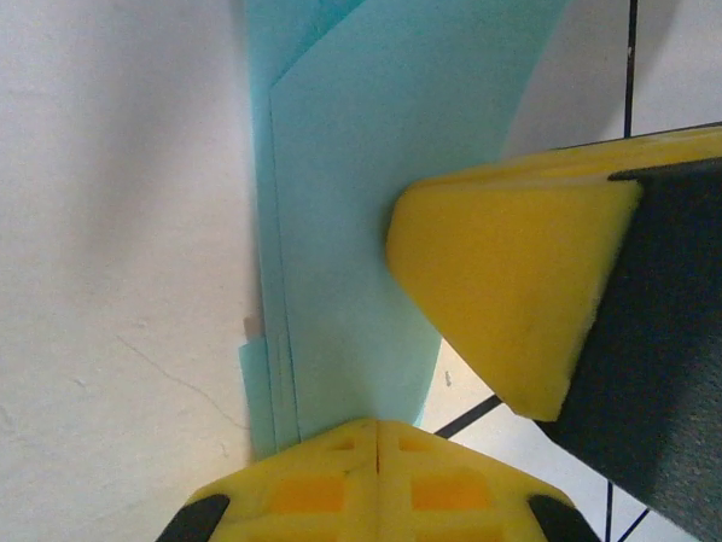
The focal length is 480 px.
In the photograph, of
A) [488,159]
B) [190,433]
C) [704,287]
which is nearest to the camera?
[704,287]

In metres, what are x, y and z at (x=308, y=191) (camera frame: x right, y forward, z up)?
(-0.008, 0.077, 0.013)

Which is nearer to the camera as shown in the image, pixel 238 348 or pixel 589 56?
pixel 238 348

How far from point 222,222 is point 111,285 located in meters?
0.017

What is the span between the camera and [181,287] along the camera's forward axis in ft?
0.223

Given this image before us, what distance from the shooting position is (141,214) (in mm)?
63

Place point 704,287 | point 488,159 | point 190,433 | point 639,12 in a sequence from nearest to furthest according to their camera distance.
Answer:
point 704,287 → point 190,433 → point 488,159 → point 639,12

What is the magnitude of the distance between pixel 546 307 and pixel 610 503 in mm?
156

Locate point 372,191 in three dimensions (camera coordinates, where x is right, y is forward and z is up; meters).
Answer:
(0.002, 0.084, 0.014)

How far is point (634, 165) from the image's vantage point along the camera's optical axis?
0.061m

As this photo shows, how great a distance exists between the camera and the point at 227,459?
0.255 feet

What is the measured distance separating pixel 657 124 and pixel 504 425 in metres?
0.100

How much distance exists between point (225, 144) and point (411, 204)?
0.102 feet

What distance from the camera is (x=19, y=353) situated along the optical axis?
0.058m

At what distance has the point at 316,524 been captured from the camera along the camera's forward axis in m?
0.059

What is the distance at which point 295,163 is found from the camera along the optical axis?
2.94 inches

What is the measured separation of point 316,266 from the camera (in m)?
0.080

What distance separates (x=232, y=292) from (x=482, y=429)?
76 millimetres

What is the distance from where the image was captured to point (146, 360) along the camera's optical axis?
0.221 feet

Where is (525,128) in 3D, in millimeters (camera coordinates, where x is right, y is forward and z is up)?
(37, 105, 32)

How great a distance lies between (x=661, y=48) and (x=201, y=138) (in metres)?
0.135

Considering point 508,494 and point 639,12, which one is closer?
point 508,494

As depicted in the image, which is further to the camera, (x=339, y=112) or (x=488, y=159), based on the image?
(x=488, y=159)
